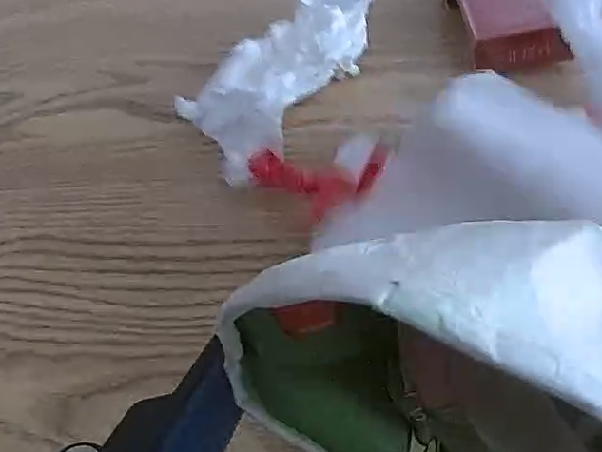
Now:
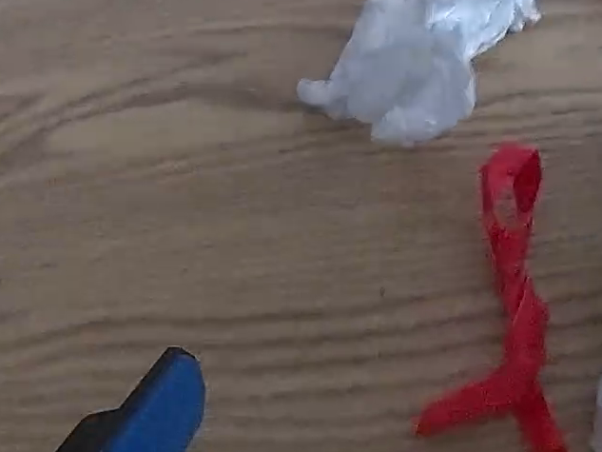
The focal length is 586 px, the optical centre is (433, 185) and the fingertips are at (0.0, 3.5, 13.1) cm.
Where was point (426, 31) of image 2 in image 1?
[262, 77]
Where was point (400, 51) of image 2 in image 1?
[243, 94]
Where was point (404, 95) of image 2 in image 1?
[239, 127]
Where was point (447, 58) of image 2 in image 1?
[272, 102]
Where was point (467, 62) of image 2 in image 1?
[284, 105]
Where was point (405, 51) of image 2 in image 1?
[247, 94]
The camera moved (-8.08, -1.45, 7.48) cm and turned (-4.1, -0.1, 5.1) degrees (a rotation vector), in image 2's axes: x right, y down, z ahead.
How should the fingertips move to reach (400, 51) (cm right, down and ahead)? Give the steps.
In image 1: (243, 94)
Lens distortion: too large to triangulate
Depth ≈ 16.9 cm
Right of the camera = (x - centre x) × depth / focal length = (400 - 433) × 16.9 / 586 = -1.0 cm
Down from the camera = (y - centre y) × depth / focal length = (51 - 185) × 16.9 / 586 = -3.9 cm
Offset = (right, down, depth) - fingertips = (-1.0, -3.9, 16.9) - (0.0, 3.5, 13.1) = (-1.0, -7.4, 3.8) cm
Between the fingers? no
